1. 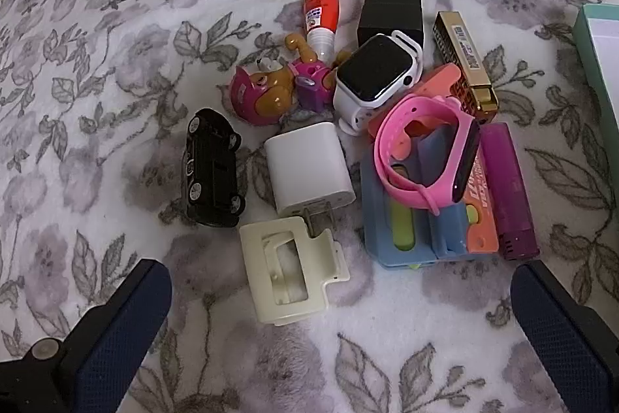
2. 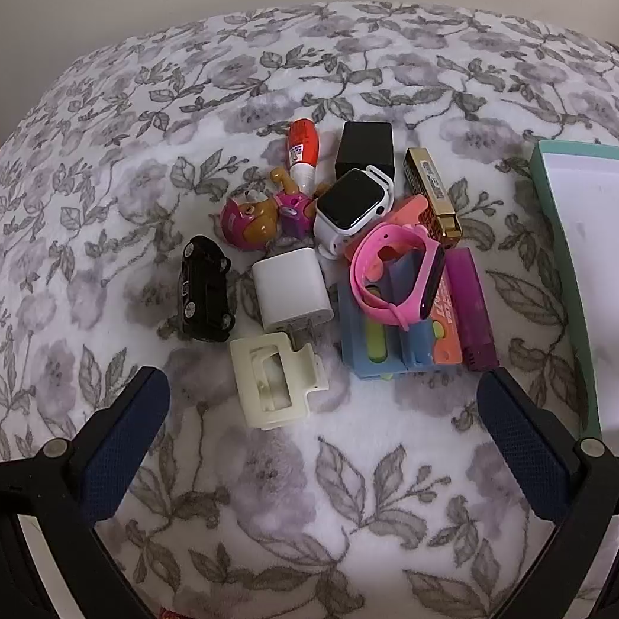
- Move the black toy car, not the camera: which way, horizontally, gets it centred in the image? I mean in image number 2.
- right
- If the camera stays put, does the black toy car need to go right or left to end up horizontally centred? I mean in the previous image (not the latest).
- right
